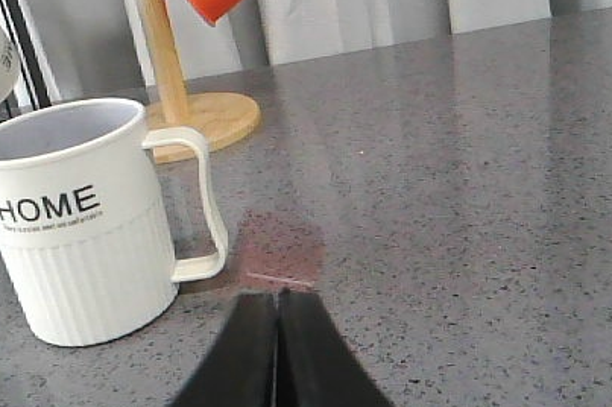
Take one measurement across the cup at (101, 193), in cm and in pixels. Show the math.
Physical size ≈ 11.8 cm
Edge pixels: (66, 104), (151, 320)
Size in pixels = √((151 - 66)² + (320 - 104)²) = 232 px
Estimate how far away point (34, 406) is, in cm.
31.6
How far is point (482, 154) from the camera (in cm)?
47.3
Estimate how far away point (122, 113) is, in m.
0.368
